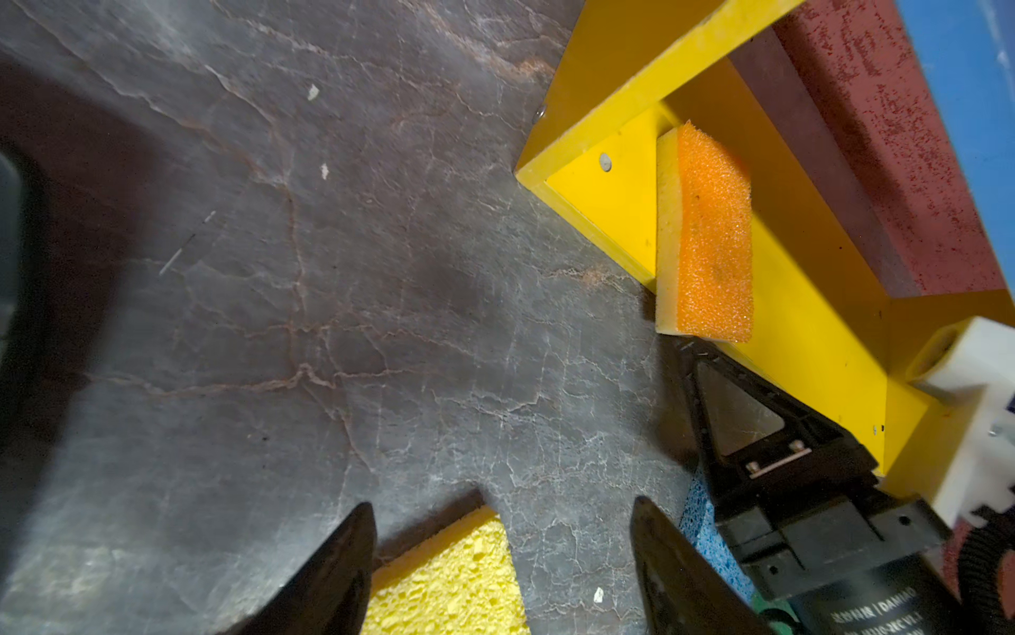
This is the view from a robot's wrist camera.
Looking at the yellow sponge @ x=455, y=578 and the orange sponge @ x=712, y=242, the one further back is the orange sponge.
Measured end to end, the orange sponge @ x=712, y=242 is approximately 118 mm.
